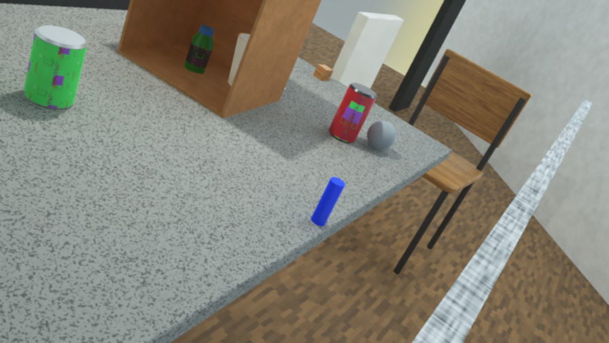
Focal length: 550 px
The cylinder at <327, 201> vs the can at <352, 113>: is the first one farther from the camera?
Answer:
No
dist the cylinder at <327, 201> to the can at <352, 113> (meters)? Digits only.
Answer:
0.38
Would you say the block at <323, 73> sits under 0.8 metres away from the camera?
Answer:
No
Which is the more faraway one, point <336, 117> or point <116, 6>?
Answer:
point <116, 6>
Taking depth into account, what's the distance between point <271, 48> and the block at <323, 73> (meters)? Digits only.
Answer:
0.47
